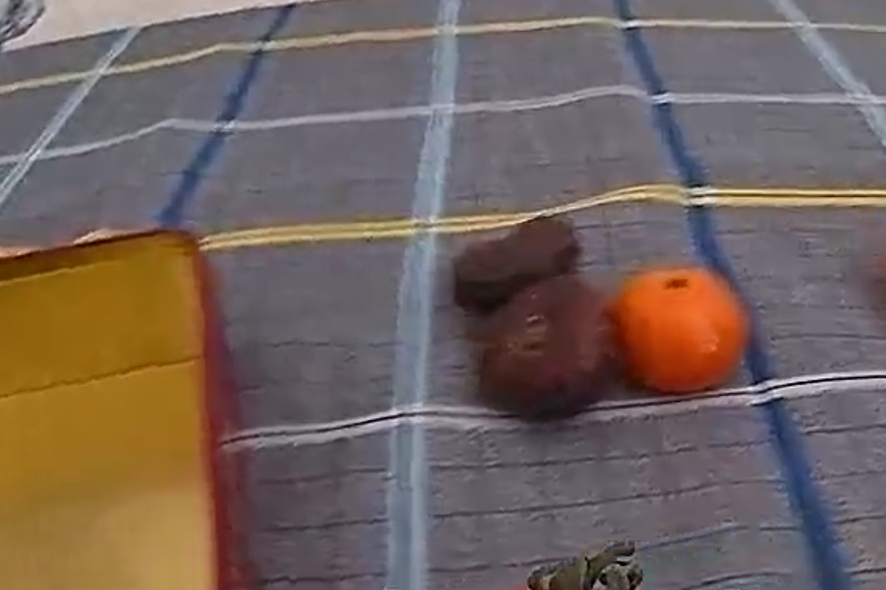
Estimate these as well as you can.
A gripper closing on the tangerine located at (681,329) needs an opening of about 3.8 centimeters.
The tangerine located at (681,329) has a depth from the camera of 27.0 centimeters.
